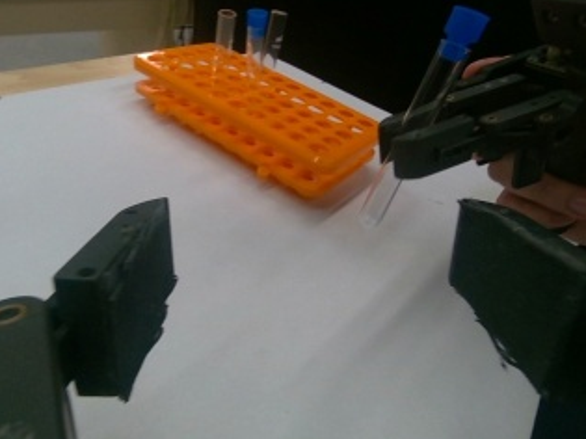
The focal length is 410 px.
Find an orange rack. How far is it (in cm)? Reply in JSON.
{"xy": [296, 134], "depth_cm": 34.9}
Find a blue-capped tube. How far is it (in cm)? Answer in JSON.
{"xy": [464, 26], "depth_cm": 17.4}
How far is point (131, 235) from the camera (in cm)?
7.8
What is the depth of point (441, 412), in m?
0.228
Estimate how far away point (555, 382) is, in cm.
7.3
